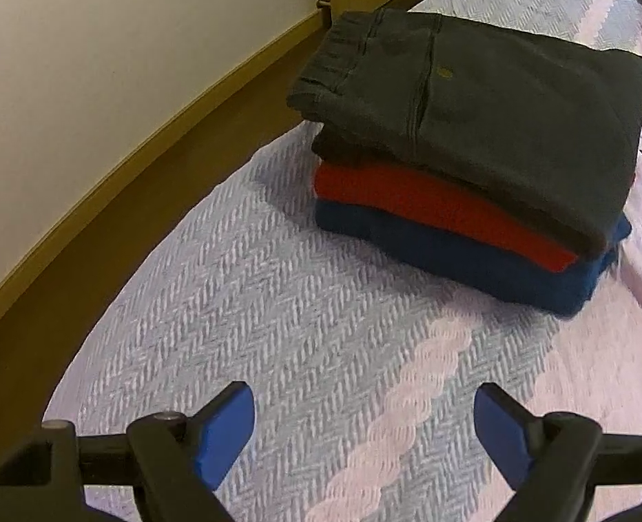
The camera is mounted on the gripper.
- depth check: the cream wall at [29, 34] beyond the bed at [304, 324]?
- yes
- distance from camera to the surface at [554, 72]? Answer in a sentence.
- Relative to the camera, the surface at [554, 72] sits at a depth of 42 cm.
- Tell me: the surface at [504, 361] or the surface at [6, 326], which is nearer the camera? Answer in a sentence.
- Checking the surface at [504, 361] against the surface at [6, 326], the one with less depth is the surface at [504, 361].
